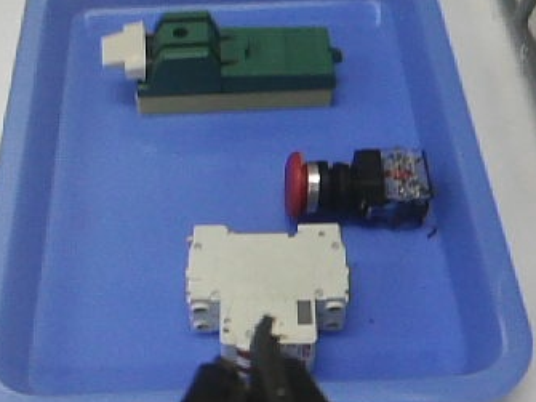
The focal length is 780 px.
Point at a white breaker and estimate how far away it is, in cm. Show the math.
Position in the image: (266, 281)
Endpoints: (186, 293), (349, 293)
Size in pixels = 349 - 186 = 163 px
Real size: about 7.7 cm
Depth = focal length * real size / size in pixels = 780 * 7.7 / 163 = 36.8 cm
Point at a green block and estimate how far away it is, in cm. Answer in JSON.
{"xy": [231, 63], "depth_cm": 46.3}
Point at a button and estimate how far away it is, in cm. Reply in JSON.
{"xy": [362, 184], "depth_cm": 41.0}
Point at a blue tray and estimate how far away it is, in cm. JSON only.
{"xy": [55, 364], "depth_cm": 38.8}
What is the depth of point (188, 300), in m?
0.407
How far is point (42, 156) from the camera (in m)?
0.448
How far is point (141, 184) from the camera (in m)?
0.451
